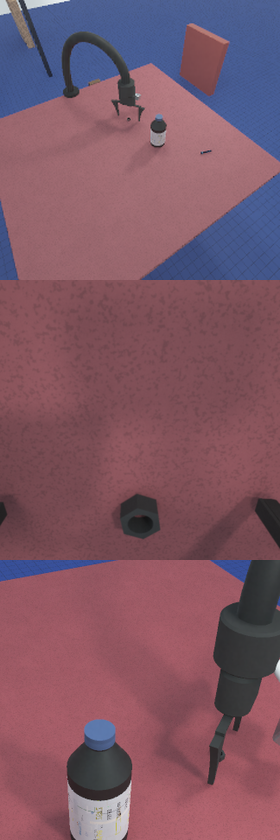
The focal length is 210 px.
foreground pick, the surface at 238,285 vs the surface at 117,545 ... The surface at 238,285
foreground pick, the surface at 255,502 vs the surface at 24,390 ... The surface at 24,390
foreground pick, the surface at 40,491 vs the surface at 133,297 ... The surface at 133,297
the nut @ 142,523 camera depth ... 98 mm
